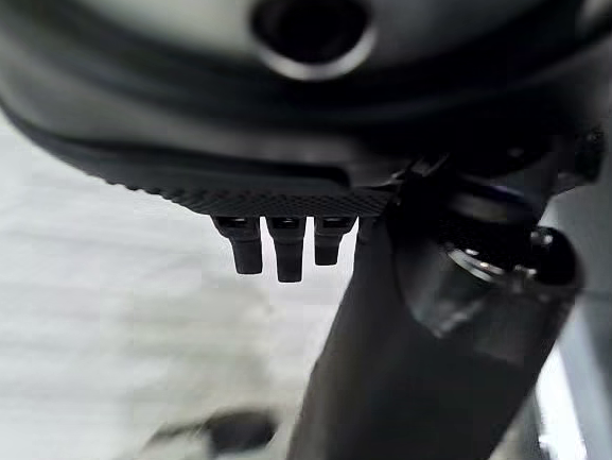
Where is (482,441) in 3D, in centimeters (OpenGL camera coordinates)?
(3.8, -4.5, -6.5)

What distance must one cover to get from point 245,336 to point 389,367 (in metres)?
0.560

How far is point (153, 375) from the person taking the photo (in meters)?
0.535

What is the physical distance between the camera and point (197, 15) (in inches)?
1.96

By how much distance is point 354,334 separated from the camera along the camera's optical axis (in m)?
0.072

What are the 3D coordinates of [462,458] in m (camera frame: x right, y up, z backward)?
(0.034, -0.050, -0.066)

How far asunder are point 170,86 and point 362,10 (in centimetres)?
3.3

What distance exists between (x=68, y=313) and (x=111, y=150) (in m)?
0.619

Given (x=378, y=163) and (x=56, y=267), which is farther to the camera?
(x=56, y=267)

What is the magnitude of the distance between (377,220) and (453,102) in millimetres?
29

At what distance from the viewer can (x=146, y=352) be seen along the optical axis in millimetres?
547

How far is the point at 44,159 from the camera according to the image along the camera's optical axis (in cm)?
63.0

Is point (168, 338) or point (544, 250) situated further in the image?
point (168, 338)

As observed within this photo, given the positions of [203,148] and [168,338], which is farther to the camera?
[168,338]

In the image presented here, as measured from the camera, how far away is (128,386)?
0.523 meters

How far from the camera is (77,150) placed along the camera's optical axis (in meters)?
0.066

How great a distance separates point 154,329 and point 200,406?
0.502 ft

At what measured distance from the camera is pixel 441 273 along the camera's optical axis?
0.193 ft

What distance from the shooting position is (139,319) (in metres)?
0.564

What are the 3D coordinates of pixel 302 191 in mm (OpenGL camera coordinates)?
(-1, 9, -79)

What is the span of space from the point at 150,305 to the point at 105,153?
579 mm
